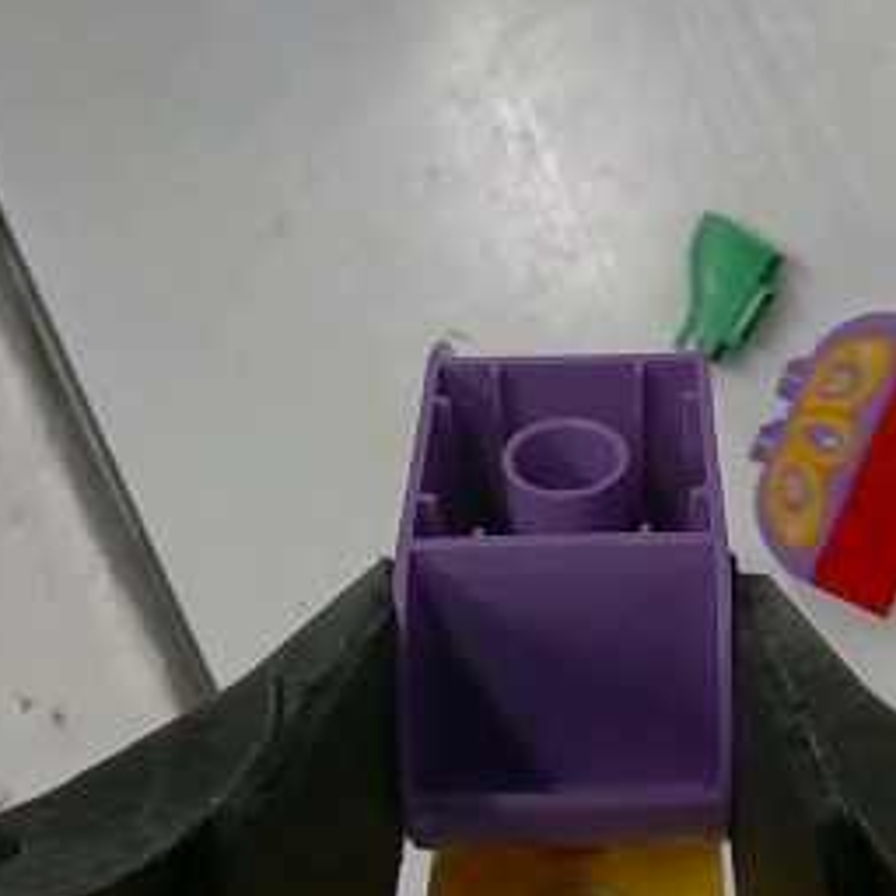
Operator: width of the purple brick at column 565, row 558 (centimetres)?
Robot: 3.1 centimetres
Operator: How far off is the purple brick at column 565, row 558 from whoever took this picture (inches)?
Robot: 5.1 inches
